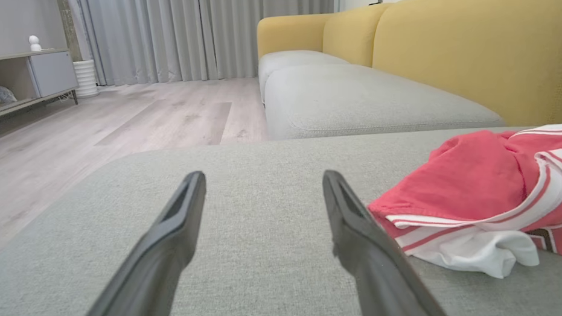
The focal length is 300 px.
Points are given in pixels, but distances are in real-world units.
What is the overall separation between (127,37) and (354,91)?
11.559ft

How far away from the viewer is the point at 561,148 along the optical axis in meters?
0.24

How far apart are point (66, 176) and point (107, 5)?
2.96 meters

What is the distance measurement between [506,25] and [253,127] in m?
1.28

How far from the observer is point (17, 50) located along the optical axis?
2.26 meters

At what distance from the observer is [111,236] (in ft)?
0.92

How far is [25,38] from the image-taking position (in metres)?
2.36

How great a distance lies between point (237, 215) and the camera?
0.977ft

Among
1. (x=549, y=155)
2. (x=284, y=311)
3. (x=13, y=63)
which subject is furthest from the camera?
(x=13, y=63)

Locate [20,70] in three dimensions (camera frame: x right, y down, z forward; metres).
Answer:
(-1.960, -0.659, 2.038)

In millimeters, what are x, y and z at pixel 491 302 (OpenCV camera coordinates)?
(147, 101, 207)

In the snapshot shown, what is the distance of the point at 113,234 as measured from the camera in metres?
0.28

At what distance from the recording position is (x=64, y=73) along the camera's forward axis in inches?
94.54

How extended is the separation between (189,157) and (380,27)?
1454 millimetres

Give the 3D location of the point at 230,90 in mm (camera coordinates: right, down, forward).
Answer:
(-509, -684, 2956)

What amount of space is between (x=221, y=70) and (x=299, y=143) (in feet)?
11.35

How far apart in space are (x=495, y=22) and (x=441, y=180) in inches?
32.57

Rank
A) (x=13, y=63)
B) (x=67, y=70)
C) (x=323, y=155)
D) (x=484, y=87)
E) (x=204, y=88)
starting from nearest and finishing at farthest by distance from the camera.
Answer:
1. (x=323, y=155)
2. (x=484, y=87)
3. (x=13, y=63)
4. (x=67, y=70)
5. (x=204, y=88)

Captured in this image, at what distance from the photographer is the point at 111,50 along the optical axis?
3.46 meters

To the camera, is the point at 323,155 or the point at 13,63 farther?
the point at 13,63

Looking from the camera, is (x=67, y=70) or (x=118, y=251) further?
(x=67, y=70)

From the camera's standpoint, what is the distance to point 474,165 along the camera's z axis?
0.780 ft

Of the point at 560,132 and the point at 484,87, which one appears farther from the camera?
the point at 484,87
